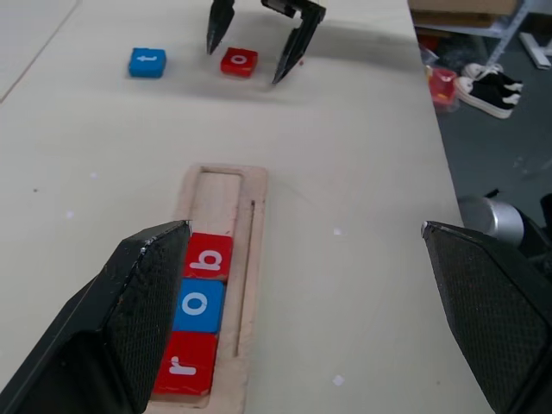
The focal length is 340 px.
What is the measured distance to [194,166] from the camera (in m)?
0.258

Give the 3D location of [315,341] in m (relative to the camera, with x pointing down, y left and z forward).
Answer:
(0.078, -0.023, 0.198)

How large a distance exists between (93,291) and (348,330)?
17.0 cm

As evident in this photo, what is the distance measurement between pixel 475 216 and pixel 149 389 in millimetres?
399

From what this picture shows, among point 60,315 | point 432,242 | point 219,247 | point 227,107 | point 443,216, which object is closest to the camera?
point 60,315

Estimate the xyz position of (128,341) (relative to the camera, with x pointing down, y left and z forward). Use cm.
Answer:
(2.5, 2.8, 6.4)

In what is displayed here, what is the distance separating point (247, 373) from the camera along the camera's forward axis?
0.186 m

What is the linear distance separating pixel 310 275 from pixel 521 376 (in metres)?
0.161

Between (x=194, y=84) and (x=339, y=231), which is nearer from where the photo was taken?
(x=339, y=231)

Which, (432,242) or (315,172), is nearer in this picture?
(432,242)

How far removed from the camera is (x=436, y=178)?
0.274m

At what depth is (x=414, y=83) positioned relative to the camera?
0.344m

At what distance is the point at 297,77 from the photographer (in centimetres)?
33.0

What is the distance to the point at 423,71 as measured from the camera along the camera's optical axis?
1.173 feet

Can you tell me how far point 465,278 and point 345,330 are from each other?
0.135 metres

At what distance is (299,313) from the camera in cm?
20.7

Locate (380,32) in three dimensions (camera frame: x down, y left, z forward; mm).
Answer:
(-205, -122, 393)

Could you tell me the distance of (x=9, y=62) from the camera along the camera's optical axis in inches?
12.34

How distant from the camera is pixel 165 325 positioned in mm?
80

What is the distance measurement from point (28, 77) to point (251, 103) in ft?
0.674

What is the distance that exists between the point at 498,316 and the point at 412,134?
10.24 inches

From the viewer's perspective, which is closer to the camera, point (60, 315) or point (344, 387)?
point (60, 315)

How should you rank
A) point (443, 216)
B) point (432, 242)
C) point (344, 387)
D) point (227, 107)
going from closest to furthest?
1. point (432, 242)
2. point (344, 387)
3. point (443, 216)
4. point (227, 107)
